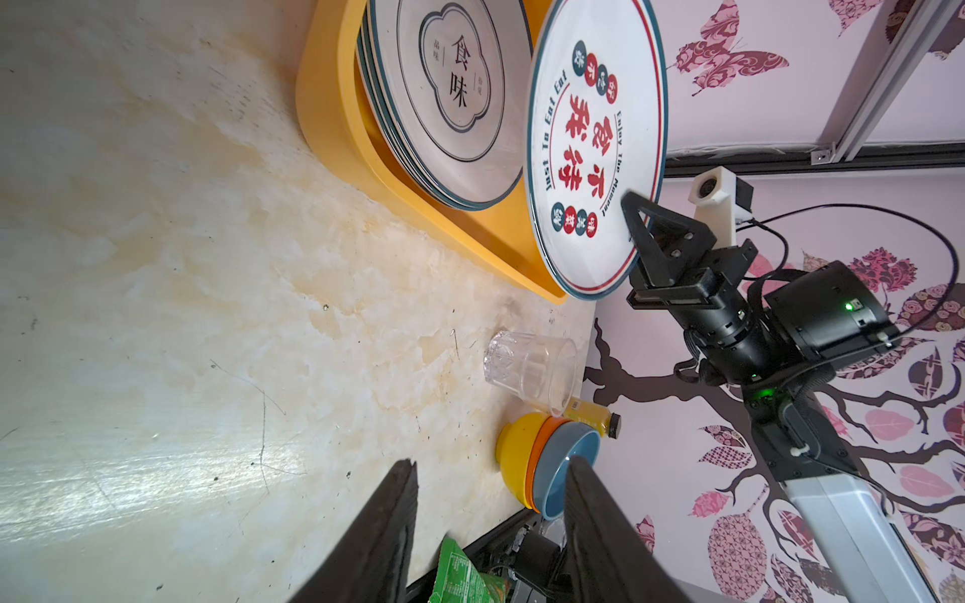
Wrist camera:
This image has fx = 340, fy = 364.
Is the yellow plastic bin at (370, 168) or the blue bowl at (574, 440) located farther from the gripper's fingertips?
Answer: the blue bowl
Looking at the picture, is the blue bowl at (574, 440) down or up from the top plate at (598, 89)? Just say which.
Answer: down
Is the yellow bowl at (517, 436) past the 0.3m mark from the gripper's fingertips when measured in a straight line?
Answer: yes
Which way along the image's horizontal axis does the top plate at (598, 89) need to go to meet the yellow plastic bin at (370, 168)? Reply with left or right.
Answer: left
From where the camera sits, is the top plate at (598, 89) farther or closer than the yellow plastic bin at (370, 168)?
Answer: farther
